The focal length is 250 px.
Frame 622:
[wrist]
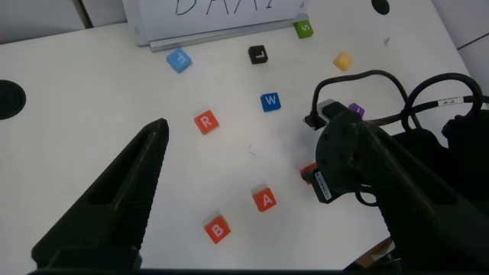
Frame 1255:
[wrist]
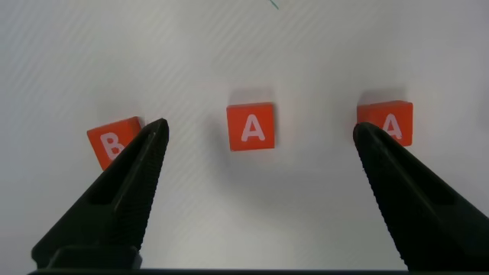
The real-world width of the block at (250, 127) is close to 30 mm.
